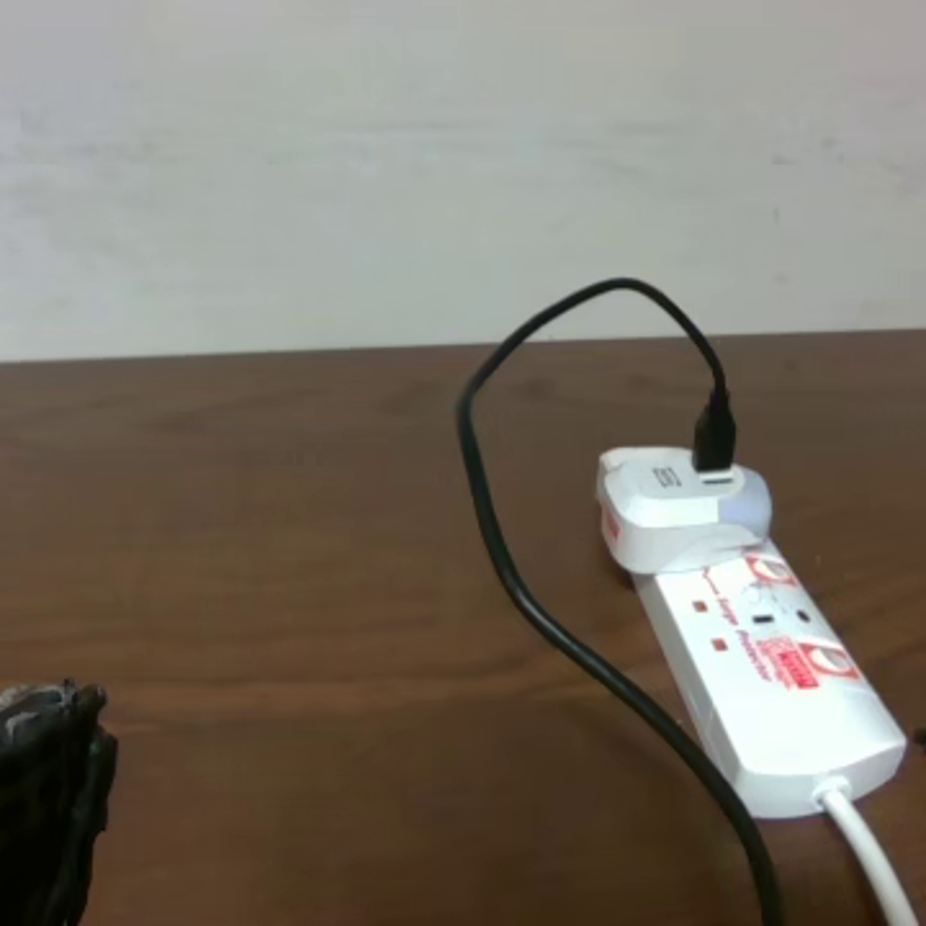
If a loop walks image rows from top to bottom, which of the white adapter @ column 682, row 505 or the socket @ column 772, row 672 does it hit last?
the socket

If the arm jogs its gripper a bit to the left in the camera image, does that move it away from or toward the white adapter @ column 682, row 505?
away from

